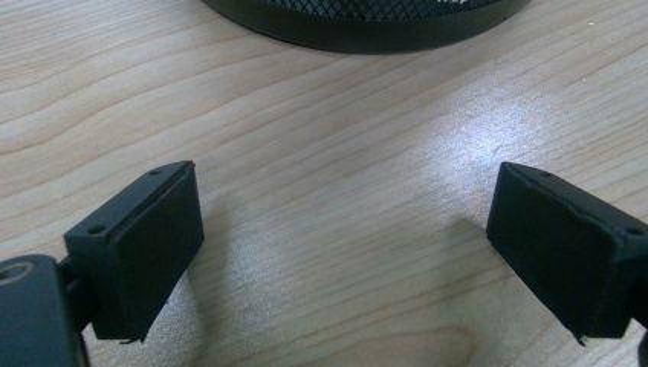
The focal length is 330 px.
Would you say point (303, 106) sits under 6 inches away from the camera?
Yes.
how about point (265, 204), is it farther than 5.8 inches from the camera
No.
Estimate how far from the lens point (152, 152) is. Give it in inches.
Approximately 4.4 inches.
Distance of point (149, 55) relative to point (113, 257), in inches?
Approximately 3.9 inches.
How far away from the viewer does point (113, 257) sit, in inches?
Approximately 2.3 inches.
